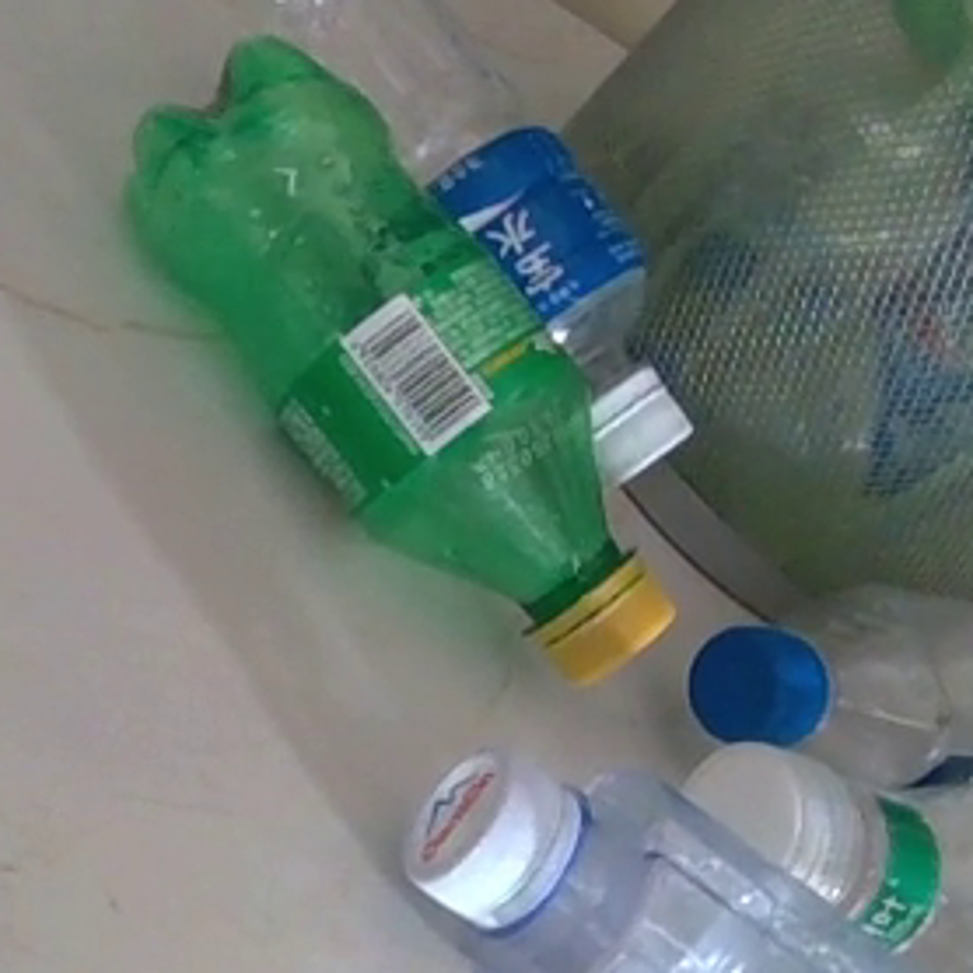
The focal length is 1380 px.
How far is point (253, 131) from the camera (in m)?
0.298
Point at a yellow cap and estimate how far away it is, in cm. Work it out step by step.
Location: (621, 617)
Edge pixels: (558, 663), (661, 584)
Span in pixels = sqrt((661 - 558)^2 + (663 - 584)^2) = 130 px
Actual span: about 2.9 cm
Distance = focal length * actual span / span in pixels = 1380 * 2.9 / 130 = 30.8 cm
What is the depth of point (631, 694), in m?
0.360
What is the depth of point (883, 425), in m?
0.365
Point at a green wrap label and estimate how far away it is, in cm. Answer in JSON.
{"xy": [901, 908], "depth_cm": 30.9}
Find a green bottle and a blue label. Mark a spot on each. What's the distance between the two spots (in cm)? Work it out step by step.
Green bottle: pixel (379, 330), depth: about 28.7 cm
Blue label: pixel (519, 197), depth: about 33.7 cm
Offset in the image plane: about 5.4 cm
Depth offset = 33.7 - 28.7 = 5.0 cm
Straight-line distance = sqrt(offset in the image plane^2 + depth offset^2) = sqrt(5.4^2 + 5.0^2) = 7.4 cm
